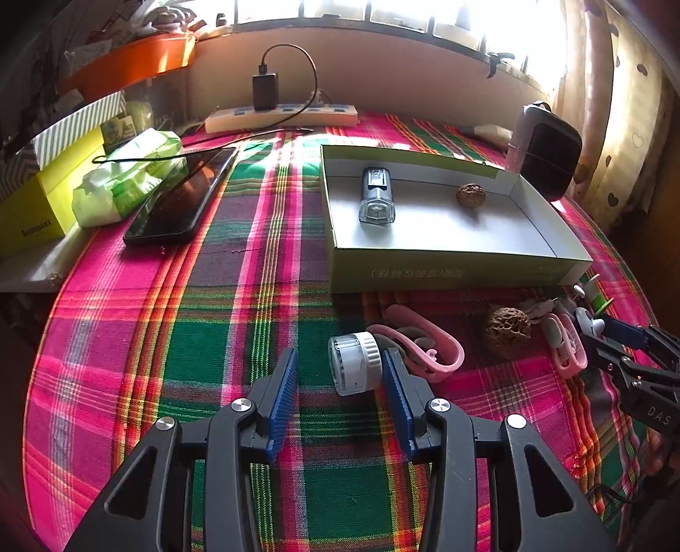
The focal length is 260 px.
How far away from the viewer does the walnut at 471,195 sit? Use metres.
Approx. 0.215m

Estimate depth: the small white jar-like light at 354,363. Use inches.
Approx. 4.1in

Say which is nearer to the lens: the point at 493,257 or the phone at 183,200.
The point at 493,257

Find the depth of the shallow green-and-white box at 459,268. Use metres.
Approx. 0.143m

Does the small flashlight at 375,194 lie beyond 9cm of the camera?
Yes

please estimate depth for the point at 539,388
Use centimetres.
Approx. 12.0cm

